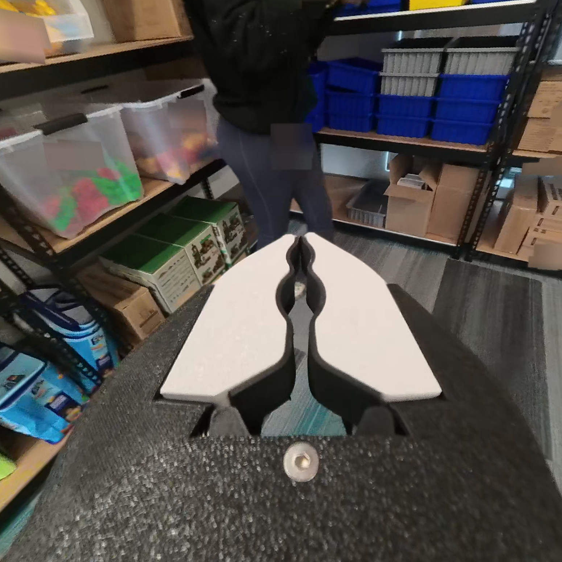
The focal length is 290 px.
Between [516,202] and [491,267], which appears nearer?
[516,202]

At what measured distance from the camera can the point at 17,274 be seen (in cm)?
140.1

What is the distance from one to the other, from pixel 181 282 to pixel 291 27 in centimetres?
106.9

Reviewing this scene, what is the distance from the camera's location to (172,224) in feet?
4.866

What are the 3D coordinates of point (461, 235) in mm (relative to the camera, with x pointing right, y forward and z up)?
(990, 1514, 256)

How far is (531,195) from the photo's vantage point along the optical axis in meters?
1.363

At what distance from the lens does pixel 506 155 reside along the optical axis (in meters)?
1.177

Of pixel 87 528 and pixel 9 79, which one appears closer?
pixel 87 528

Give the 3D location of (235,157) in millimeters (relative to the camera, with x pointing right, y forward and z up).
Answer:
(-149, 970, 420)

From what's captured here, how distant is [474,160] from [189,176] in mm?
1298

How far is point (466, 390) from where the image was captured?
64 millimetres

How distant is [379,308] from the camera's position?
0.280 feet

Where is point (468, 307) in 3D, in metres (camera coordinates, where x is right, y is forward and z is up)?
(0.932, 1.403, -0.125)

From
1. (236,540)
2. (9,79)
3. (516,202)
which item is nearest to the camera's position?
(236,540)

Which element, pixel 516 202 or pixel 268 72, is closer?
pixel 268 72

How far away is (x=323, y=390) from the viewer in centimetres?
7.5

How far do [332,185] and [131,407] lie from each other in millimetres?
2377

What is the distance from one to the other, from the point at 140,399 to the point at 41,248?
1.080 meters

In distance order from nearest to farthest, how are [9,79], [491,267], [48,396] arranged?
[9,79] < [48,396] < [491,267]

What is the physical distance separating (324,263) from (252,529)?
0.075 meters

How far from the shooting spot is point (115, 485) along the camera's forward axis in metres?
0.052

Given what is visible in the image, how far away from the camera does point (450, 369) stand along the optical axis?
0.224 ft

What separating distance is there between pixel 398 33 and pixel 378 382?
7.260 feet
